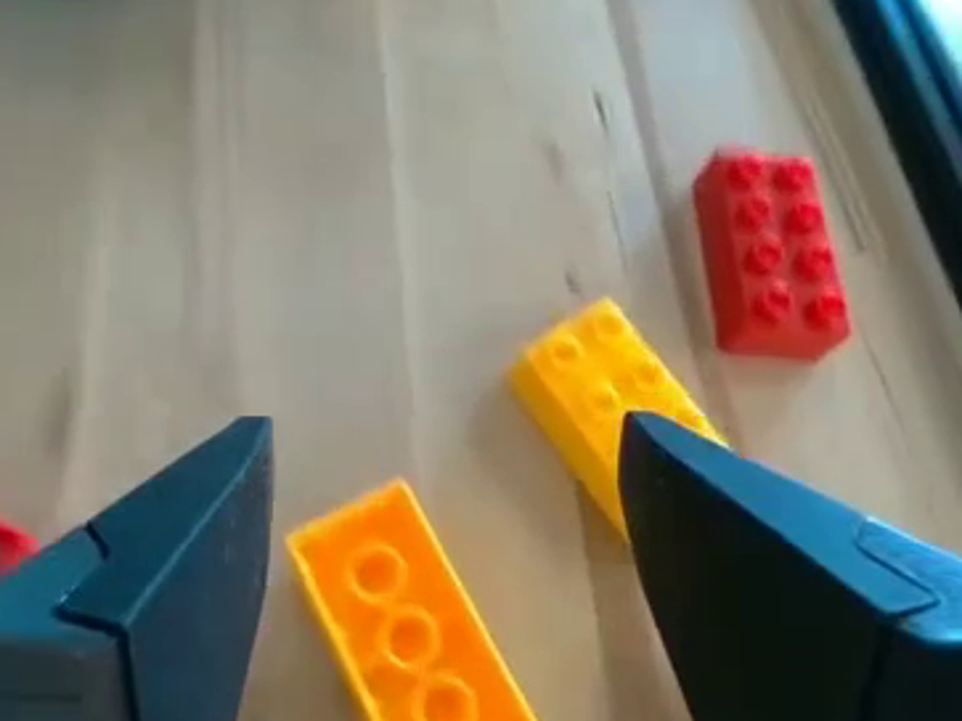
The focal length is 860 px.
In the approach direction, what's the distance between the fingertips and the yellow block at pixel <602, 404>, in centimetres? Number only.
10.8
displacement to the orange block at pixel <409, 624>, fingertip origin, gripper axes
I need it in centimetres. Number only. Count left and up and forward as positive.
[+0.3, -8.0, +6.0]
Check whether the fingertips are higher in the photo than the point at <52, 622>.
yes
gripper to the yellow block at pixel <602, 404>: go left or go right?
right
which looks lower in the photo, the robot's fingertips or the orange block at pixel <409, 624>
the orange block at pixel <409, 624>
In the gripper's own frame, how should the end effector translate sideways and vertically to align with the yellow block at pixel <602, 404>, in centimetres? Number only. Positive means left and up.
[-4.9, -4.9]
